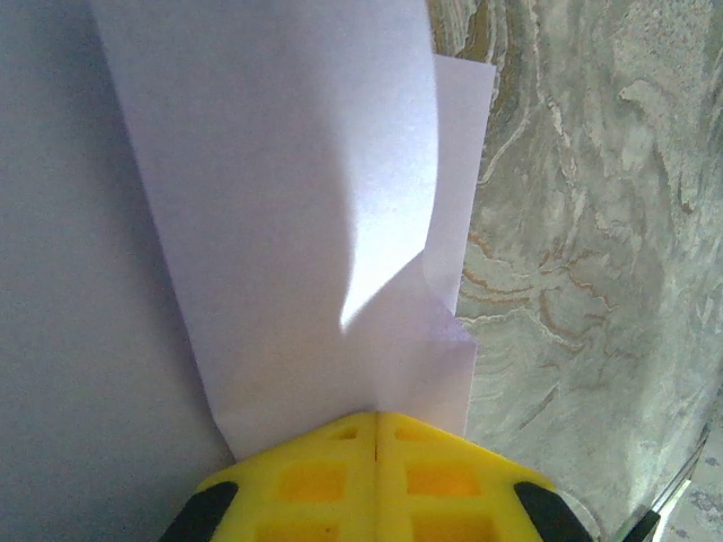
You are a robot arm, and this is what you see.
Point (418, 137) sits 0.076m from the camera.
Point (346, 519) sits 0.056m from the camera.
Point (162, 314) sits 0.058m from the camera.
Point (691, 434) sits 0.461m from the camera.
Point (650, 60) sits 0.130m from the camera.
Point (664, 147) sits 0.160m from the camera.
